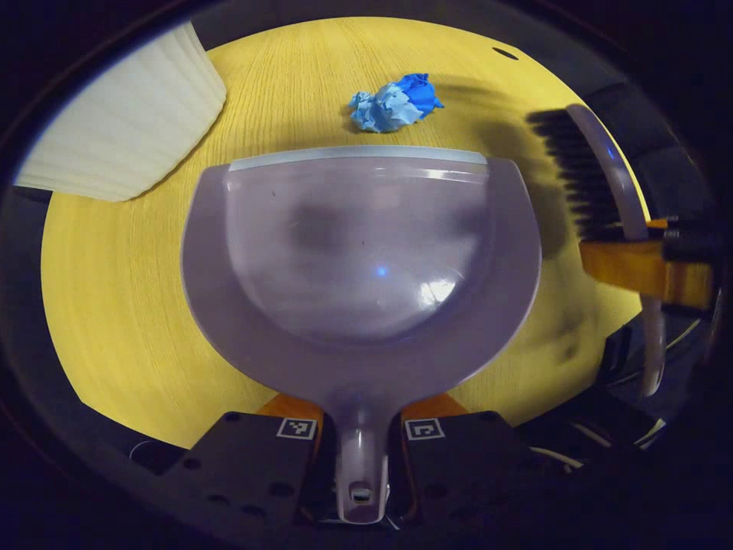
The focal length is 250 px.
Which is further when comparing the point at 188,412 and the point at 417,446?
the point at 188,412

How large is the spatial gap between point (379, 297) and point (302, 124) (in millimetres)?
171

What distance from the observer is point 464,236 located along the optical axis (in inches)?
6.21

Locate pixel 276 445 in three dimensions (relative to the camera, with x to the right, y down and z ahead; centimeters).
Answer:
(-3.1, 6.7, 6.0)

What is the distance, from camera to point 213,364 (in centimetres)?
15.3

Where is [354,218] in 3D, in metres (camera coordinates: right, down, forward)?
(-0.008, -0.042, 0.157)

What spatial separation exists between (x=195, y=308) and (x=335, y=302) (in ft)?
0.289

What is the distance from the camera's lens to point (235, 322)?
129 millimetres

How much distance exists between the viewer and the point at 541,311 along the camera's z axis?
16.7 centimetres

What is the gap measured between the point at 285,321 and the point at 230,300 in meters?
0.040

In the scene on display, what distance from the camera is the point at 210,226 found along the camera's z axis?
14.1 centimetres

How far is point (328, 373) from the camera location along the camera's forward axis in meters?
0.122

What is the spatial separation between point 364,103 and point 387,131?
31mm

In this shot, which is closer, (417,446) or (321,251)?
(417,446)

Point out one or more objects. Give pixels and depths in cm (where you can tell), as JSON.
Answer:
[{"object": "desktop", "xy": [116, 305]}, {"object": "dustpan", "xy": [361, 266], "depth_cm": 15.7}, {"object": "trash", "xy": [393, 101], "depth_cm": 12.5}]

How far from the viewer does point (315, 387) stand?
11.1 centimetres

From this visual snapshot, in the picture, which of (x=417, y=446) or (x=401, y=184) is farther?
(x=401, y=184)

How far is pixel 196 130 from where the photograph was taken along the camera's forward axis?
142 mm
